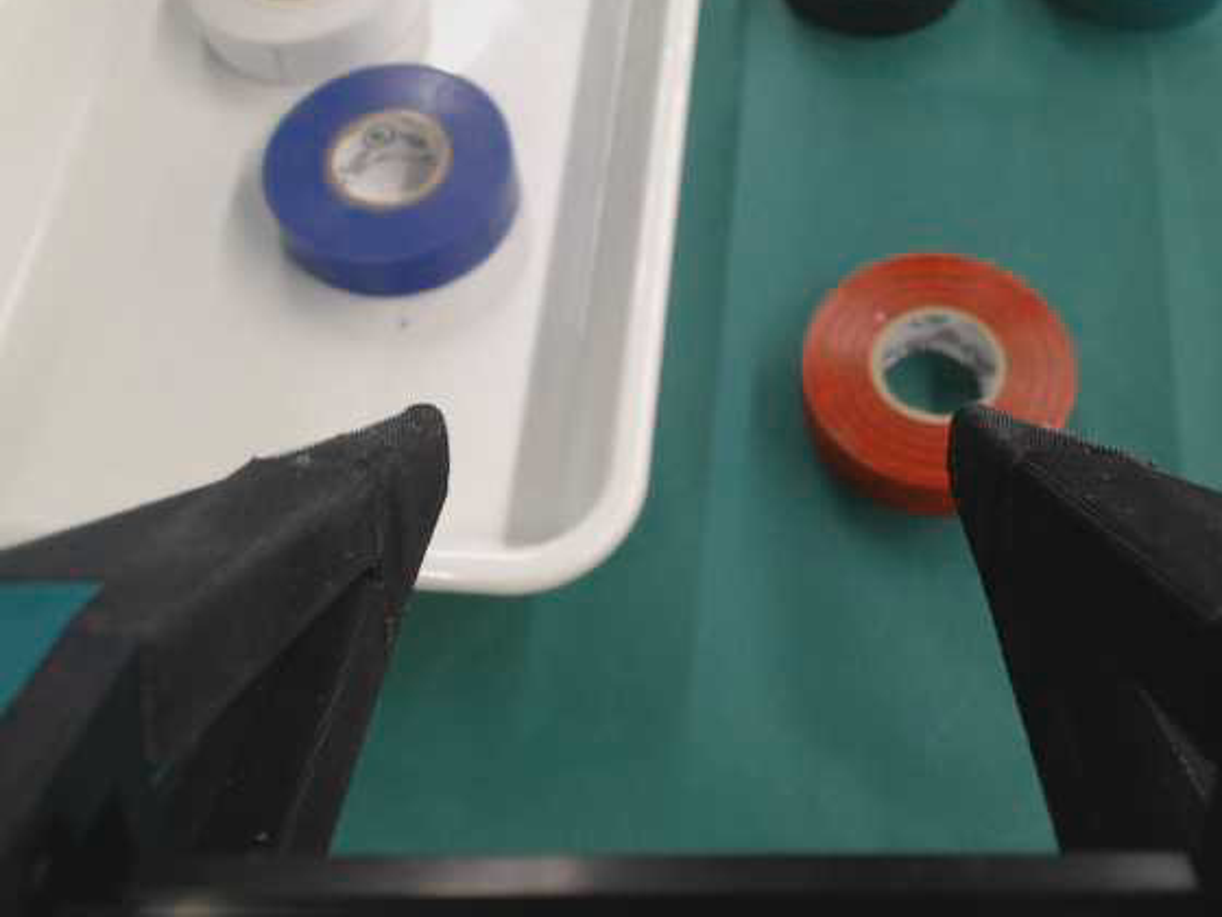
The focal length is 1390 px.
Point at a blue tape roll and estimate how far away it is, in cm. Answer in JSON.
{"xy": [389, 184], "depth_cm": 43.1}
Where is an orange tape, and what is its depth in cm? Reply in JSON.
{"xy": [956, 306], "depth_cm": 39.0}
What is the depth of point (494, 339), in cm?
40.9
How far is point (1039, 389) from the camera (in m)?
0.375
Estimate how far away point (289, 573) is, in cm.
11.9
